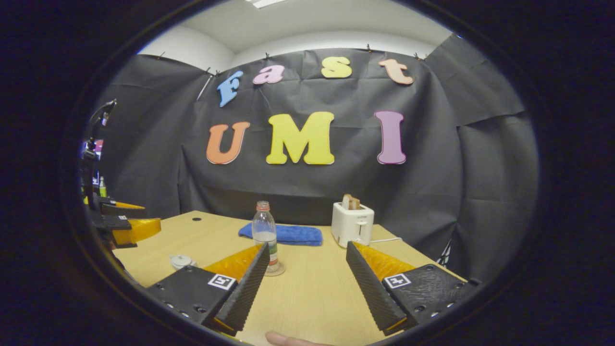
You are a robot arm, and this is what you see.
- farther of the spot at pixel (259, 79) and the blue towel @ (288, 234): The spot at pixel (259, 79).
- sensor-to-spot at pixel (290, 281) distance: 12 in.
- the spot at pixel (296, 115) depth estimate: 31 in.
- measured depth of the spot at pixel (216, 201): 34 in.
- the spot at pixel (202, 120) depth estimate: 37 in.
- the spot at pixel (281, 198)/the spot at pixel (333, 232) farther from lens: The spot at pixel (281, 198).
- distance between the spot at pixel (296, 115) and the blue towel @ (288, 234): 27 in.
